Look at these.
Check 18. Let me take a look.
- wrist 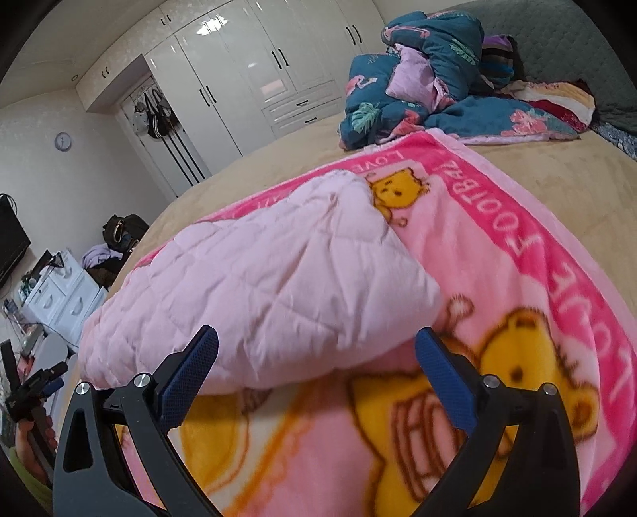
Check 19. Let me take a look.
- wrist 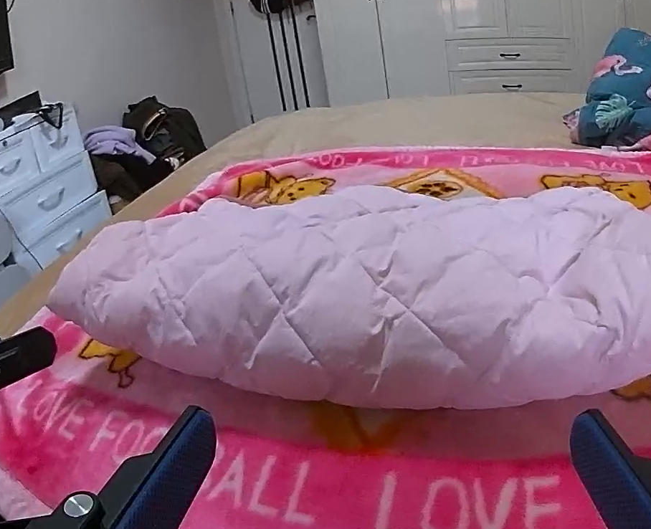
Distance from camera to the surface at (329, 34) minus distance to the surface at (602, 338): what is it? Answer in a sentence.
The surface at (329, 34) is 235.3 centimeters farther back.
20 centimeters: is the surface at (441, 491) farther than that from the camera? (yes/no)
Yes
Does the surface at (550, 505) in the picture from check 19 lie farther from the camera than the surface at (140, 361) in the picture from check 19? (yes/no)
No
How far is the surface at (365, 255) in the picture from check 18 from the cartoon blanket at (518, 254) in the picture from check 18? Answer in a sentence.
That's roughly 19.5 centimeters.
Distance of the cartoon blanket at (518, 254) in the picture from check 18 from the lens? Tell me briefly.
Maybe 20.9 centimeters.
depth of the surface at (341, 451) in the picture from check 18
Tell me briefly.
Estimated at 15.6 centimeters.
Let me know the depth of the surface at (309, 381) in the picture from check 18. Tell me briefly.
Estimated at 22.3 centimeters.
